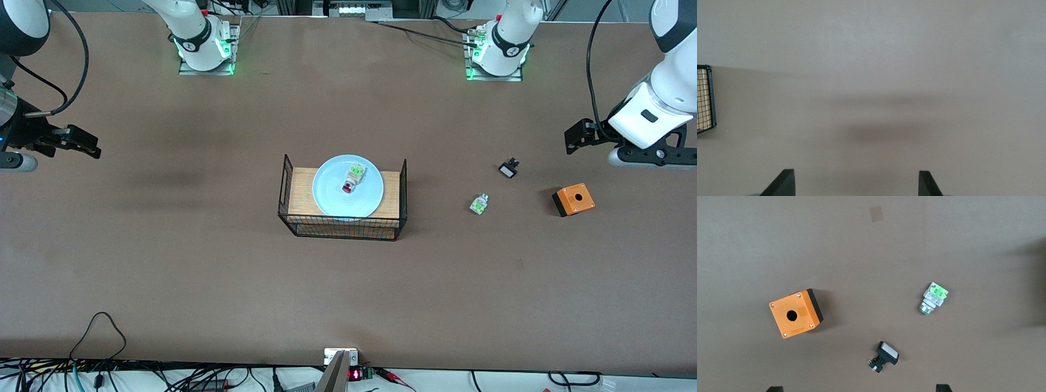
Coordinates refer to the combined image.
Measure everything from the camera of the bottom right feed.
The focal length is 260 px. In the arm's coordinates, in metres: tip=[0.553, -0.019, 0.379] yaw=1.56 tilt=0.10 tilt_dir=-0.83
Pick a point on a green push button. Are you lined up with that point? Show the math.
Green push button: at (934, 299)
Going straight down, the gripper lands at: (886, 294)
Offset right in the image ≈ 0.096 m
Offset up in the image ≈ -0.005 m
Image right, in the arm's axes = (cos(yaw), sin(yaw)) = (cos(1.56), sin(1.56)) = (0.011, 1.000)
Image up, in the arm's axes = (-sin(yaw), cos(yaw)) = (-1.000, 0.011)
Move = offset right × image right + offset up × image up = 0.096 × (0.011, 1.000) + (-0.005) × (-1.000, 0.011) = (0.006, 0.096) m
Target = tip + move = (0.553, -0.019) + (0.006, 0.096) = (0.559, 0.077) m
Length of the move = √(0.006² + 0.096²) = 0.096 m
Lined up (within 0.02 m)? 0.096 ≥ 0.02, so no
